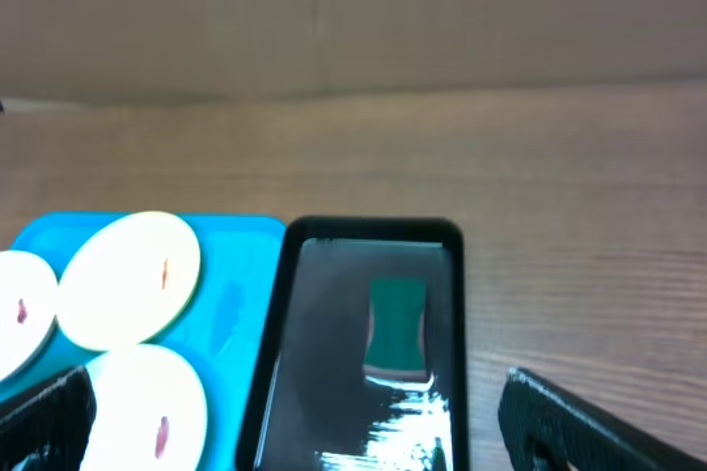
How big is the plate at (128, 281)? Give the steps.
Physical span ≈ 18.7 cm
Opposite edges: (70, 339), (186, 224)
Apparent span = √((186 - 70)² + (339 - 224)²) = 163 px
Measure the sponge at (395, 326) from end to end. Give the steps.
Physical span ≈ 9.5 cm
Opposite edges: (395, 279), (395, 380)
Apparent span = 380 - 279 = 101 px
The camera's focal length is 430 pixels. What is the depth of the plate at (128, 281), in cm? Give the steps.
Depth = focal length · physical span / apparent span = 430 · 18.7 / 163 = 49.3 cm
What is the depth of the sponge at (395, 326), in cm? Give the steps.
Depth = focal length · physical span / apparent span = 430 · 9.5 / 101 = 40.4 cm
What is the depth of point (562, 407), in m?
0.07
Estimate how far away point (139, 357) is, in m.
0.45
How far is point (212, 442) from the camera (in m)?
0.40
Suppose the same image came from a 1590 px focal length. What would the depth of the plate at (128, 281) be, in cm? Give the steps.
Depth = focal length · physical span / apparent span = 1590 · 18.7 / 163 = 182.4 cm
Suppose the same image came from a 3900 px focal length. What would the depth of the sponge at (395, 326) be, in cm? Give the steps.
Depth = focal length · physical span / apparent span = 3900 · 9.5 / 101 = 366.8 cm
